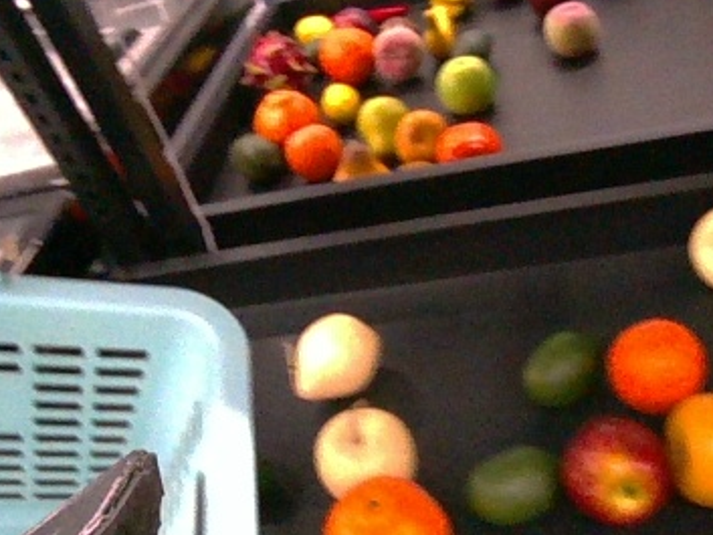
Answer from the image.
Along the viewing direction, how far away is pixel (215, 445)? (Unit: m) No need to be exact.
About 0.36 metres
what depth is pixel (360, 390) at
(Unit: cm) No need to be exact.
About 84 centimetres
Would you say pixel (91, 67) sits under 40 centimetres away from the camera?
No
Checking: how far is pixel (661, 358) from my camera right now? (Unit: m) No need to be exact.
About 0.67 metres
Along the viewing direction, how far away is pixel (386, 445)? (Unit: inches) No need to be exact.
About 27 inches
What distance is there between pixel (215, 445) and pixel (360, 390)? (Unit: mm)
About 487 millimetres
